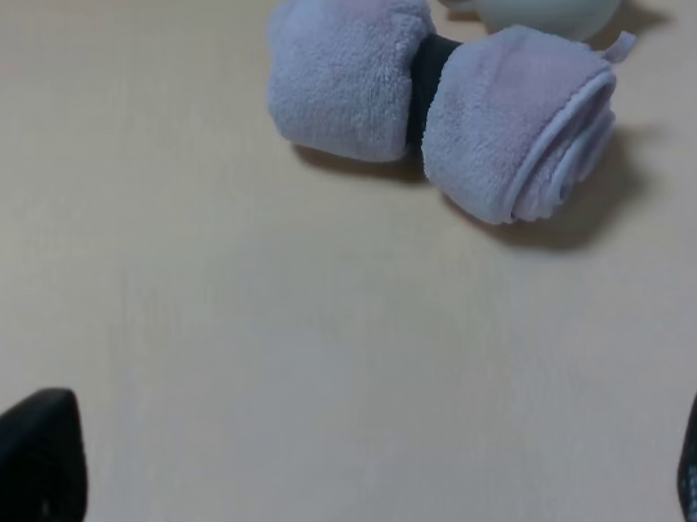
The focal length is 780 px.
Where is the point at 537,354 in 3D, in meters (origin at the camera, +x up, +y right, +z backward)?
(-0.046, 0.092, -0.379)

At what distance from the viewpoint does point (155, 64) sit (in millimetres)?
499

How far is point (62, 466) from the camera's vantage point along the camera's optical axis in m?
0.118

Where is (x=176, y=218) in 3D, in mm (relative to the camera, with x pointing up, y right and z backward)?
(24, -97, -439)

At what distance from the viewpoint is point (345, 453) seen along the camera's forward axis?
364 mm

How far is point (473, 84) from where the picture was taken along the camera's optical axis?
1.216 feet

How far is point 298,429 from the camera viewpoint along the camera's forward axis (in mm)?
371

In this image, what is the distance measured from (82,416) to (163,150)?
0.535 feet

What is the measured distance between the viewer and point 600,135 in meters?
0.382

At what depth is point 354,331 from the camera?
39.4 cm

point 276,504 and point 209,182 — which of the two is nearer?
point 276,504

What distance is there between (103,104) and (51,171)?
0.055m

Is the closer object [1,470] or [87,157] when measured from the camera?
[1,470]

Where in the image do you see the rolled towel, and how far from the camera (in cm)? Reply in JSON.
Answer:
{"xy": [452, 98], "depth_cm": 37.6}

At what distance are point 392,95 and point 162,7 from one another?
0.716 feet

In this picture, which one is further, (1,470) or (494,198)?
(494,198)

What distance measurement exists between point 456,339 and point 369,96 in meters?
0.129

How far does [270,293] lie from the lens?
0.409m
